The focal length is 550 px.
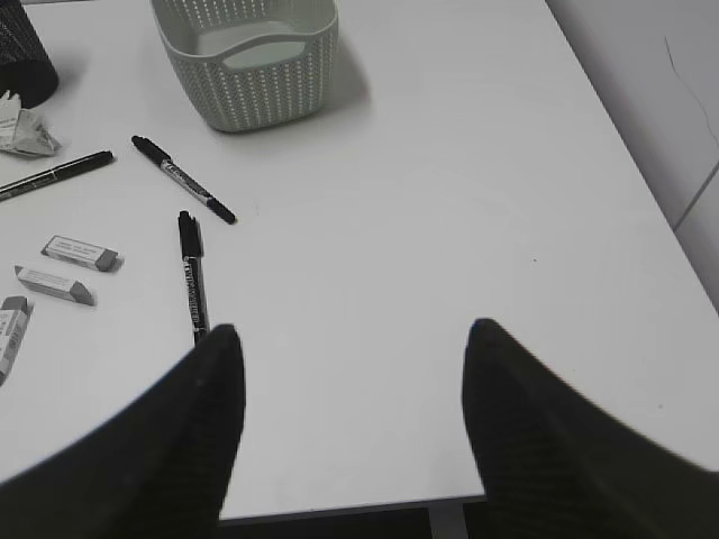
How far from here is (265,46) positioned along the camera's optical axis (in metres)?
0.57

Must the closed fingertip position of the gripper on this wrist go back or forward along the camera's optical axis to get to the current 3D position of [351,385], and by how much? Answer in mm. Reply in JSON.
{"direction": "forward", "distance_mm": 242}

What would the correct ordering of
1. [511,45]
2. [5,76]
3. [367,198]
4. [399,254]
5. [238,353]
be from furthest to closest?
1. [511,45]
2. [5,76]
3. [367,198]
4. [399,254]
5. [238,353]

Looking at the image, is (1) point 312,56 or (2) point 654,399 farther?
(1) point 312,56

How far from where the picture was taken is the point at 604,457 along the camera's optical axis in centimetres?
7.0

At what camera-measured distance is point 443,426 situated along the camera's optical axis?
0.35 m

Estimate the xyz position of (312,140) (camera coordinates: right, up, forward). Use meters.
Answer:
(-0.045, 0.099, 0.507)

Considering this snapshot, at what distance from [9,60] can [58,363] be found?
1.007 feet

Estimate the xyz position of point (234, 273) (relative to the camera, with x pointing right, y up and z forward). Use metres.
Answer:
(-0.097, -0.019, 0.420)

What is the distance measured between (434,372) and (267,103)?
275 mm

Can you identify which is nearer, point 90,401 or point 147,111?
point 90,401

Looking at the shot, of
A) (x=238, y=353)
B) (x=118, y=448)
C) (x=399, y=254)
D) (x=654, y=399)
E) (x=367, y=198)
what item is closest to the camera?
(x=118, y=448)

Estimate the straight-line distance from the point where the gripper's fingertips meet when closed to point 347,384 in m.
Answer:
0.25

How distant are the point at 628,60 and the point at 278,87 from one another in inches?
12.78

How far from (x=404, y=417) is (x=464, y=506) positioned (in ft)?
0.20

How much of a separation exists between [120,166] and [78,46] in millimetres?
206

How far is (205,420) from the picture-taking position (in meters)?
0.09

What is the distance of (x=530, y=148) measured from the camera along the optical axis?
0.49m

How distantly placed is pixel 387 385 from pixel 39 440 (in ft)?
0.72

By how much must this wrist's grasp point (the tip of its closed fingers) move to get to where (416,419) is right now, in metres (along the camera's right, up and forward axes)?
(0.036, -0.083, 0.228)

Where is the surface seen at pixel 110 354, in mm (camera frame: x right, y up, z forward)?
(-172, -73, 381)

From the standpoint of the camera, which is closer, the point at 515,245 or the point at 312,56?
the point at 515,245

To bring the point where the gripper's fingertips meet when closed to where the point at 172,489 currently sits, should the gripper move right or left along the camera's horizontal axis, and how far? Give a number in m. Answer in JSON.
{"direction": "left", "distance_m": 0.025}

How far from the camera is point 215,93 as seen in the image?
467 mm

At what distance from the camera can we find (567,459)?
0.231ft

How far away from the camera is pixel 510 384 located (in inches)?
3.62

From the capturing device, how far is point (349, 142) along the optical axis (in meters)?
0.51
